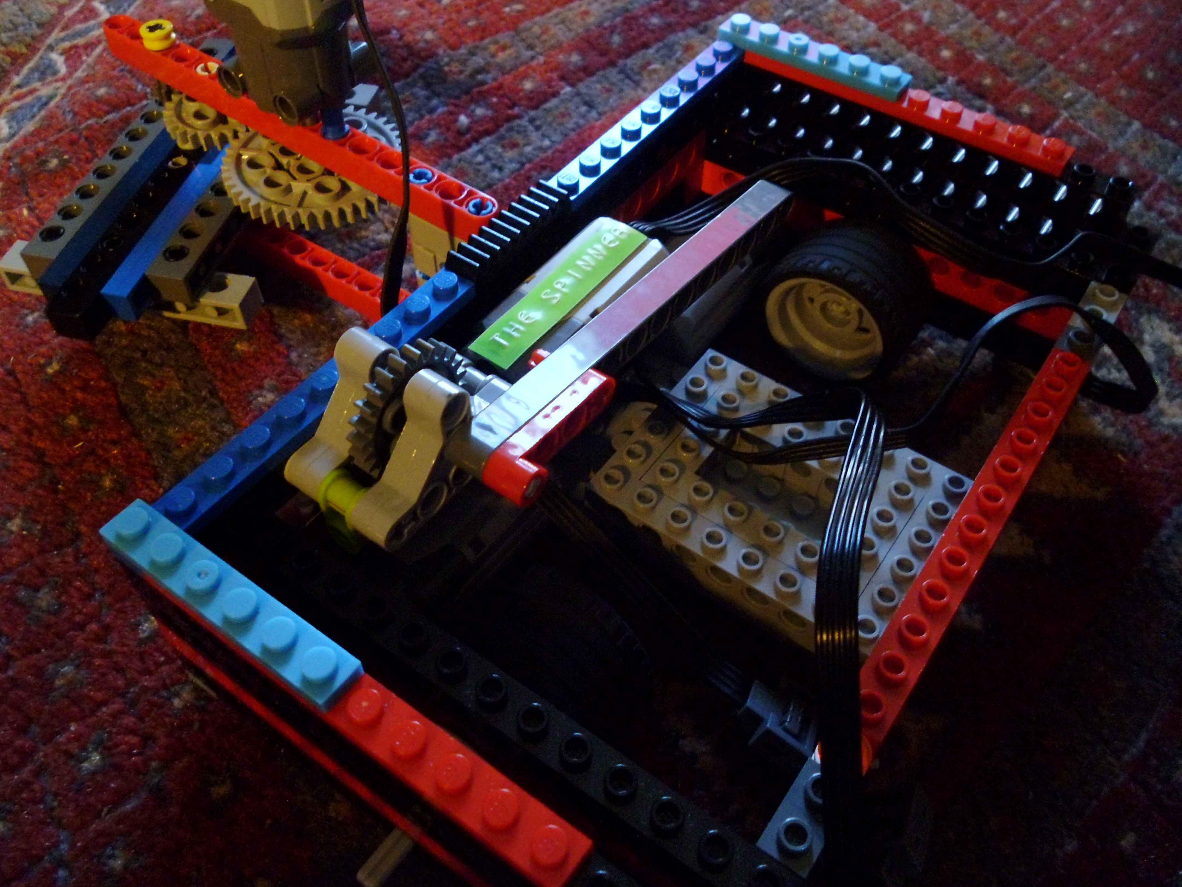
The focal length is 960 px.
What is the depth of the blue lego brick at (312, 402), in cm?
16.9
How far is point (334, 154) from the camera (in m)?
0.217
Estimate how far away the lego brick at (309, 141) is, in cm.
22.1
